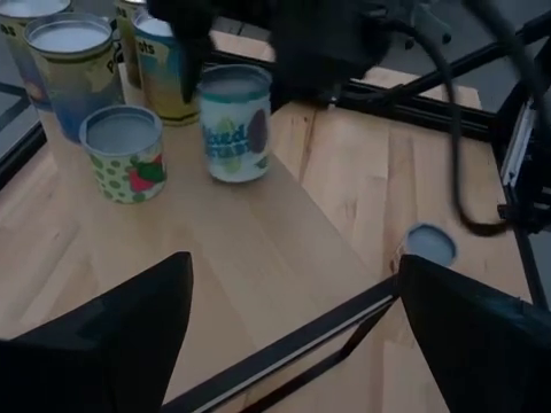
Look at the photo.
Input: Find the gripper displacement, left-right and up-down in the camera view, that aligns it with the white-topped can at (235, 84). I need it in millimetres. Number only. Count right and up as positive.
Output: (-39, 49)
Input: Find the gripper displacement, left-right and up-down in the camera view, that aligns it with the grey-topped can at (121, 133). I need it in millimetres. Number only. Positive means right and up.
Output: (-133, 11)
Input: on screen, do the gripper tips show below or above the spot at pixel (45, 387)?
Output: above
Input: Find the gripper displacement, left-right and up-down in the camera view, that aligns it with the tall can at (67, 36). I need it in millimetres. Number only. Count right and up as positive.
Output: (-178, 87)
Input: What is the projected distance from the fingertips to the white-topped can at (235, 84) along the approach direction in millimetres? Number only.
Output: 228
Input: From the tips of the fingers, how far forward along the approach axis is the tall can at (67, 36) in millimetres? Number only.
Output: 236
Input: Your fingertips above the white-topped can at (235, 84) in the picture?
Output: no
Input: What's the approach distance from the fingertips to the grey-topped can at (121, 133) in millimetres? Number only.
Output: 209
